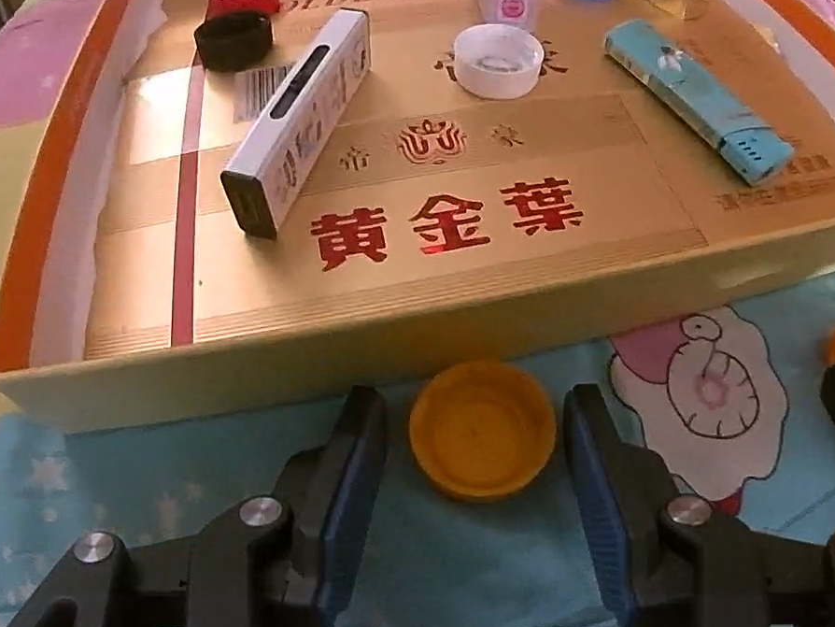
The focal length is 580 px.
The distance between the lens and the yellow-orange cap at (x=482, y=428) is five inches.
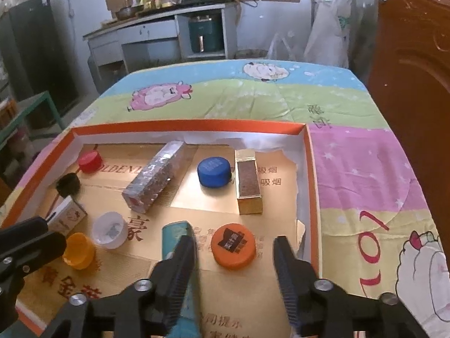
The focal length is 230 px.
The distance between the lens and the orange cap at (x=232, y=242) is six inches.
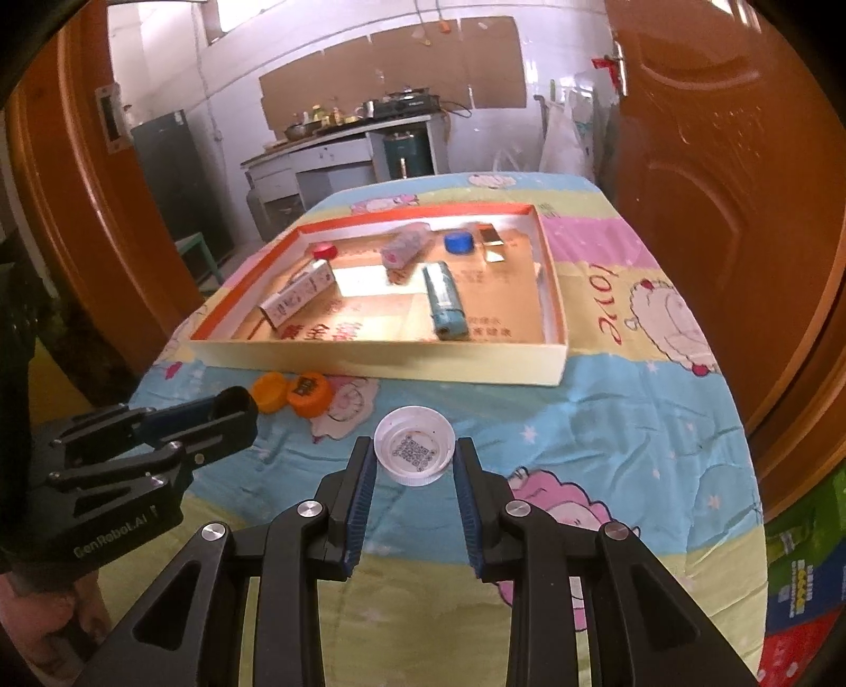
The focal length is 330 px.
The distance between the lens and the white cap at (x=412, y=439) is five inches.
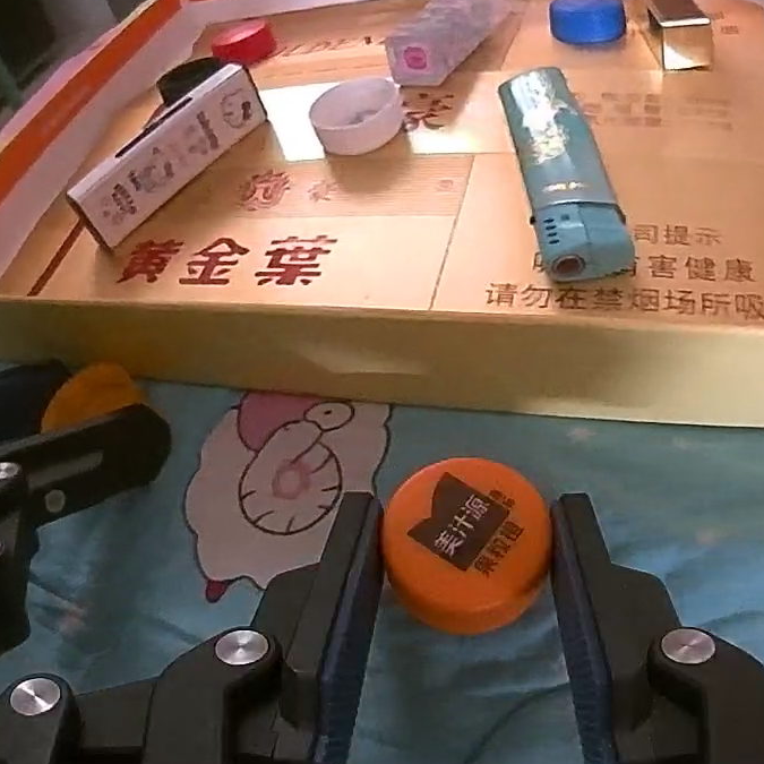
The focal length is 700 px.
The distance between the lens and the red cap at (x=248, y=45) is eleven inches.
